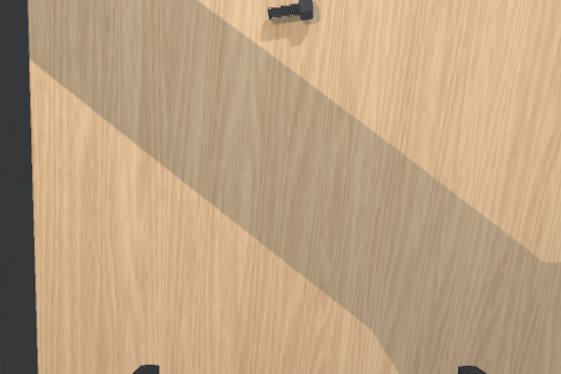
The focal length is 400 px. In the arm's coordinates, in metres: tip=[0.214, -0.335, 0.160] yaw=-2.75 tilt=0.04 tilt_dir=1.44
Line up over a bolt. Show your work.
Bolt: at (293, 10)
Spot straight below the gripper: (289, 205)
Offset right in the image ≈ 0.001 m
Offset up in the image ≈ 0.127 m
Image right, in the arm's axes = (cos(yaw), sin(yaw)) = (cos(-2.75), sin(-2.75)) = (-0.924, -0.382)
Image up, in the arm's axes = (-sin(yaw), cos(yaw)) = (0.382, -0.924)
Move = offset right * image right + offset up * image up = 0.001 * (-0.924, -0.382) + 0.127 * (0.382, -0.924) = (0.048, -0.118) m
Goal = tip + move = (0.214, -0.335) + (0.048, -0.118) = (0.262, -0.453) m
Distance to move = sqrt(0.048^2 + (-0.118)^2) = 0.127 m
Lined up to begin with (within 0.02 m)? 0.127 >= 0.02, so no
